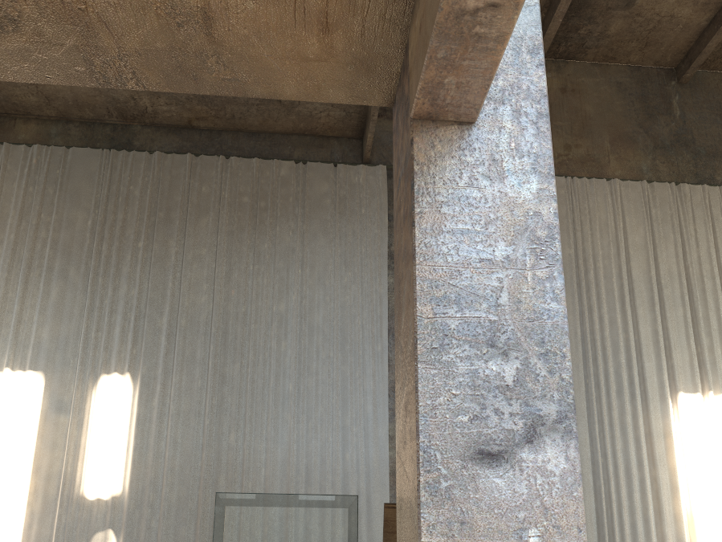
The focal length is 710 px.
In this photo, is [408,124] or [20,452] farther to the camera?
[20,452]

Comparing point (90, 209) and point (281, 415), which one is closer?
point (281, 415)

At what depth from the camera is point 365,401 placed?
11.7 meters

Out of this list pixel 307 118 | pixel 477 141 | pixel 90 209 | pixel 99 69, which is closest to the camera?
pixel 477 141

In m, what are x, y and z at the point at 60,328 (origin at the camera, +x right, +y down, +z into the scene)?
(-5.00, 0.95, 11.67)

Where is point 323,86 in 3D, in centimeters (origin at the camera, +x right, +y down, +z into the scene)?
(-22, -106, 428)

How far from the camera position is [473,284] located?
3.32m

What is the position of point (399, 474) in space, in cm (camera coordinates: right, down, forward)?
(19, 100, 339)

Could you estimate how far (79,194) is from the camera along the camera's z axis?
12746 mm

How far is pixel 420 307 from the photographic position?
10.6 feet

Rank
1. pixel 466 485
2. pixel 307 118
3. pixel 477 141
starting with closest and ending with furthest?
pixel 466 485
pixel 477 141
pixel 307 118

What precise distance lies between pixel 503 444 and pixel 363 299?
31.0 ft

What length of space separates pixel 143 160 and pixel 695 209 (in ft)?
34.3

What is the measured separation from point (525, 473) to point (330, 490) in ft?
27.8

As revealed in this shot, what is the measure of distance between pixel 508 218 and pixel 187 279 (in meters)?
9.50

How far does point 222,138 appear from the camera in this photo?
13735mm

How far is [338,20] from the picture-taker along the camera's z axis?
383 cm

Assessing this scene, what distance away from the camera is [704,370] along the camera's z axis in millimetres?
12457

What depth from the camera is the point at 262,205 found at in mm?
13007

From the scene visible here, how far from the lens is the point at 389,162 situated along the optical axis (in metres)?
13.9

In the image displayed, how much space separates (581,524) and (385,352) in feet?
30.2

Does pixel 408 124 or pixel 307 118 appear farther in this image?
pixel 307 118

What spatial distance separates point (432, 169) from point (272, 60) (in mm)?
1185
